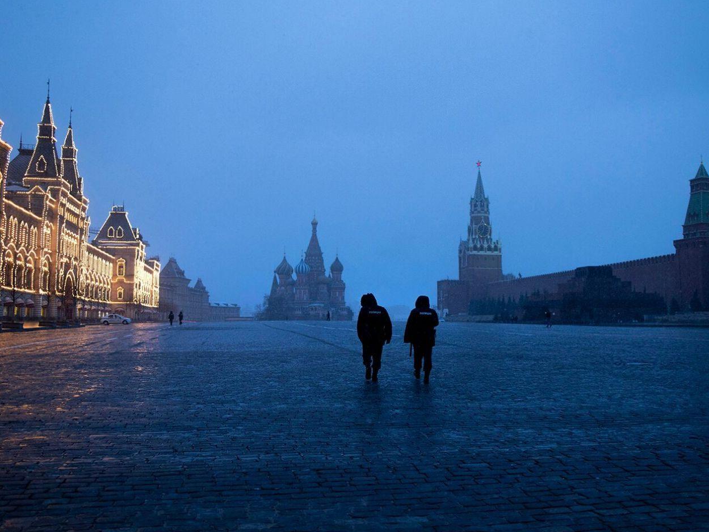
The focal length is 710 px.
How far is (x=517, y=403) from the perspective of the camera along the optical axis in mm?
7128

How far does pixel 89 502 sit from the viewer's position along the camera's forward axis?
3.57 m

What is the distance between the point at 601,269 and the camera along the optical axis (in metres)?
59.5

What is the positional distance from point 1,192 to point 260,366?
113ft

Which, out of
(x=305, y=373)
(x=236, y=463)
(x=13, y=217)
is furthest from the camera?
(x=13, y=217)

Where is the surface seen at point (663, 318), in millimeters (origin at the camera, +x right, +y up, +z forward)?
(21565, -3681, 49203)

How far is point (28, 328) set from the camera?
3774 centimetres

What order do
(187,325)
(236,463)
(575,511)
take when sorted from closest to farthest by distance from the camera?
(575,511) < (236,463) < (187,325)

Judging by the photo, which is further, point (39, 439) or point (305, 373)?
point (305, 373)

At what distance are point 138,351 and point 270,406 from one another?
34.4ft

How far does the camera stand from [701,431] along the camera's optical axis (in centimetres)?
542

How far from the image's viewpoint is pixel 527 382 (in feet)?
30.0

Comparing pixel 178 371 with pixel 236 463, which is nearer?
pixel 236 463

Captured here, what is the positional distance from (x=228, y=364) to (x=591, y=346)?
10.4m

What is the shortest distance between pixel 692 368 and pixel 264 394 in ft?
22.8

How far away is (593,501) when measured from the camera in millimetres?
3556

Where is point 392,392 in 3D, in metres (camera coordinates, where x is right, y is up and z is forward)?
(0.44, -1.46, 8.24)

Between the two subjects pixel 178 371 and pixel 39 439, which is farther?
pixel 178 371

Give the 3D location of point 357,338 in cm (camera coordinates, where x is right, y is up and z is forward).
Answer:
(11, -266, 2614)

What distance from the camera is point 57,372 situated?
10646 millimetres

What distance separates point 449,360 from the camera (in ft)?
44.6

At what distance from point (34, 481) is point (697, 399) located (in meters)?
6.22

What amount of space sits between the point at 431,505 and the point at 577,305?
187 feet
